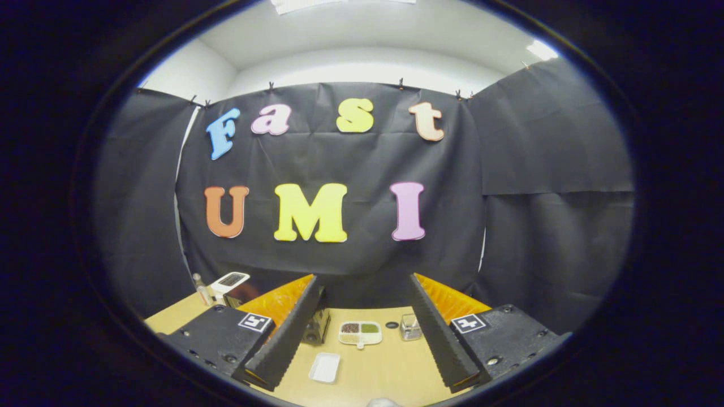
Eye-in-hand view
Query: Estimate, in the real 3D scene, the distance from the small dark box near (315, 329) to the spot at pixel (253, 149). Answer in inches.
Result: ~38.8 inches
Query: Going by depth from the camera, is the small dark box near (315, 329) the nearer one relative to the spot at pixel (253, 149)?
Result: Yes
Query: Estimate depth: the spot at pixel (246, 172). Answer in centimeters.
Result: ~78.8 centimeters
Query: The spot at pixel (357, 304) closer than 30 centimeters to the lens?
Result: No
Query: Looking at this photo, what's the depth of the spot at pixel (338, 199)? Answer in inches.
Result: ~33.0 inches
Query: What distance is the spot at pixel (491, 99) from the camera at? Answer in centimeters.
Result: ~66.5 centimeters
